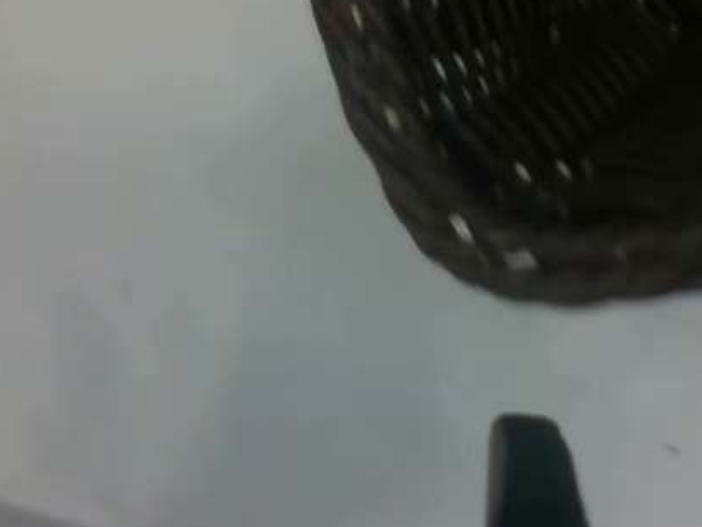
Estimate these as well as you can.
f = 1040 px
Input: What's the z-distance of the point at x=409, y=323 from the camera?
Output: 31.3 centimetres or so.
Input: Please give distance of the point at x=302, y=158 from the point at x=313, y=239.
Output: About 2.5 centimetres apart.
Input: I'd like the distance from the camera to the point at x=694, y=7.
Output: It's roughly 24.2 centimetres from the lens.
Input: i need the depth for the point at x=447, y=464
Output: The point at x=447, y=464 sits about 32.0 centimetres away.
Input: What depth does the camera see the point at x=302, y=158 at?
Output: Close to 31.6 centimetres.
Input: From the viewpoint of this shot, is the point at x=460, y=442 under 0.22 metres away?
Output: No
